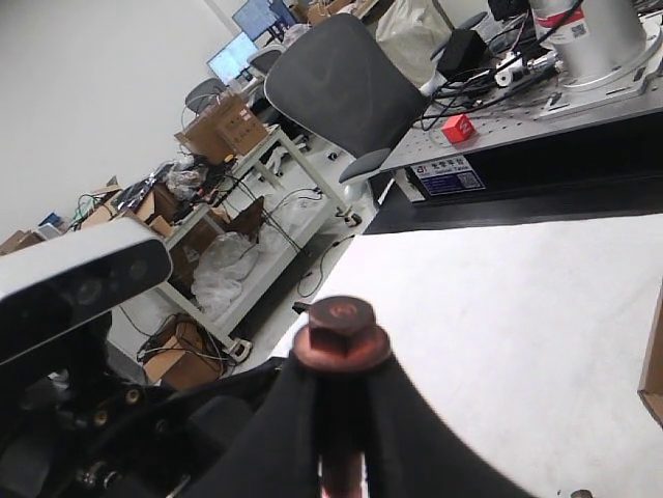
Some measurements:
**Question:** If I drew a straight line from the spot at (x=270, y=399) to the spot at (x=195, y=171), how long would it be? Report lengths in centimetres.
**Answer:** 289 cm

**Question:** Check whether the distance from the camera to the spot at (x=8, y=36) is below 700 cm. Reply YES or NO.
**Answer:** YES

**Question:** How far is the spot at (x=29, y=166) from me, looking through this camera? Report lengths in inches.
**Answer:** 164 in

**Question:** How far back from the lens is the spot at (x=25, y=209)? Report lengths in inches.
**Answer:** 164 in

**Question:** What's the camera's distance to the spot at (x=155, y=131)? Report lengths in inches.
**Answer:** 185 in

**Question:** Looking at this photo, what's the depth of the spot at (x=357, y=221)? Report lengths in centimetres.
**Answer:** 315 cm

